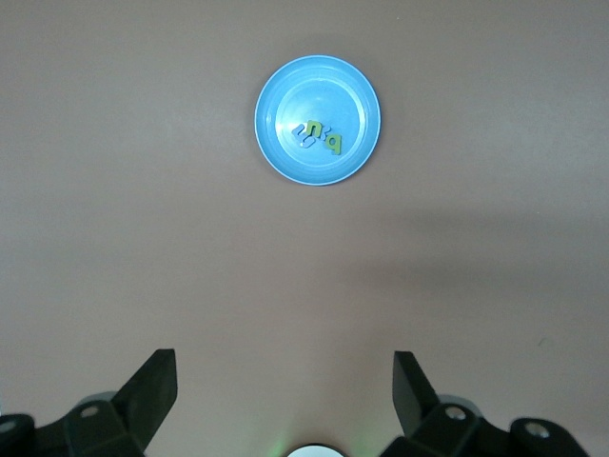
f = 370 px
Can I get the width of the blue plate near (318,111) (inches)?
7.8 inches
